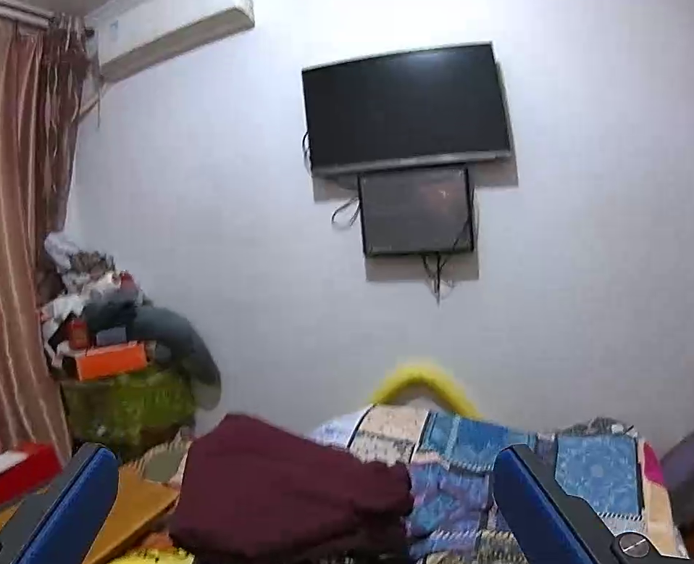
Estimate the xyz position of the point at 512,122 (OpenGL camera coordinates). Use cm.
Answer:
(60.9, 58.8, -147.9)

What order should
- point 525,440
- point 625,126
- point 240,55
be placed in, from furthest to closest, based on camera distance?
1. point 240,55
2. point 625,126
3. point 525,440

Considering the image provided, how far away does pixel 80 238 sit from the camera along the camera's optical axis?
2.017 m

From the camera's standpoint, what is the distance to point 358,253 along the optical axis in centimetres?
167.2

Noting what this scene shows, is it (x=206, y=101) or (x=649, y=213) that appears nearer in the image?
(x=649, y=213)

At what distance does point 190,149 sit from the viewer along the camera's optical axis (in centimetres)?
181.9

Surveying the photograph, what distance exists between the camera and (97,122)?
1952mm

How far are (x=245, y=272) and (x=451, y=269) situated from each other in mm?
819

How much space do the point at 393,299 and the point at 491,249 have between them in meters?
0.407

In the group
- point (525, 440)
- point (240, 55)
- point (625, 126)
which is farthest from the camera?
point (240, 55)

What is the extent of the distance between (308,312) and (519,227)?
86.6cm

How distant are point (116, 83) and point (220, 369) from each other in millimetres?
1550

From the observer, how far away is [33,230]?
1649mm

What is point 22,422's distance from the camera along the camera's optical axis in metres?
1.359

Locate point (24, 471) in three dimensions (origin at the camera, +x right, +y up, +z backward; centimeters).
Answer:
(-88.3, -50.7, -90.6)

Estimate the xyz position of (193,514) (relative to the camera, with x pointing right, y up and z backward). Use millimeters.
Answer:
(-173, -265, -439)

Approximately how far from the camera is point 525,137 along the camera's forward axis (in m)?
1.472

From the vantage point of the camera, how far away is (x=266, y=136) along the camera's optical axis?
172.5 centimetres

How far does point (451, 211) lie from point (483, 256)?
0.207 metres

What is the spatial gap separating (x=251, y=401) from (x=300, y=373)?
0.273m

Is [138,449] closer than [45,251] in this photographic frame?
Yes

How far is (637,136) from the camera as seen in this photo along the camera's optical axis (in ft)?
4.426
